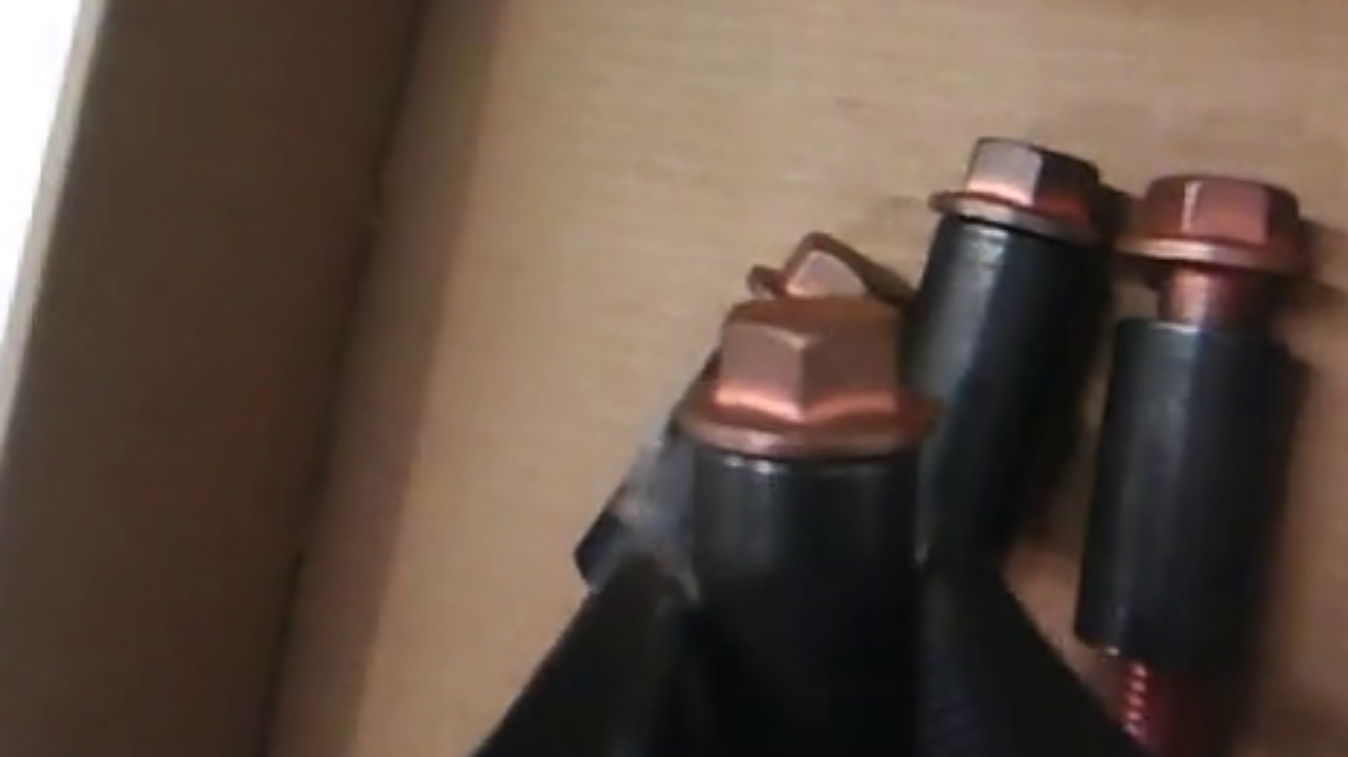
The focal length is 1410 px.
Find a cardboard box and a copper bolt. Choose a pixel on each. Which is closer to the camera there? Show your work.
Cardboard box: pixel (502, 16), depth ≈ 19.9 cm
Copper bolt: pixel (1221, 243), depth ≈ 14.7 cm
Depths: 14.7 < 19.9
Answer: copper bolt
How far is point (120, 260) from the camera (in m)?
0.159
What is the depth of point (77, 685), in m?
0.160
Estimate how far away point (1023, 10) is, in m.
0.172
